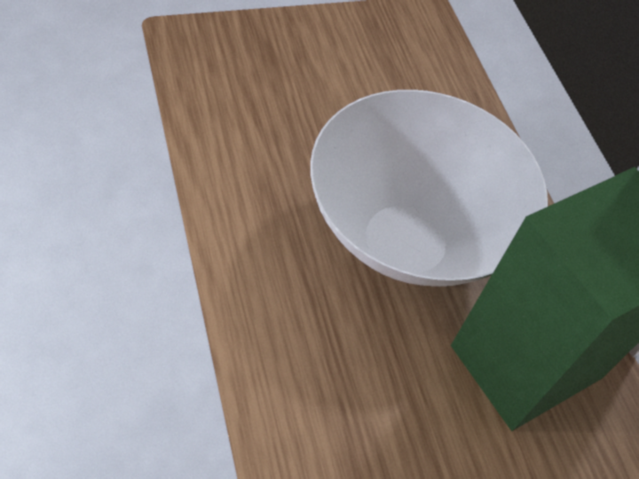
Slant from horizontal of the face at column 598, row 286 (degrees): 0
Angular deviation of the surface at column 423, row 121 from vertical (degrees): 29
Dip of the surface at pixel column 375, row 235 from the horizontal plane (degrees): 0
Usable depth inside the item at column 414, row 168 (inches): 3.0
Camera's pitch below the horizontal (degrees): 55
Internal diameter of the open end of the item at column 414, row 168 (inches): 6.5
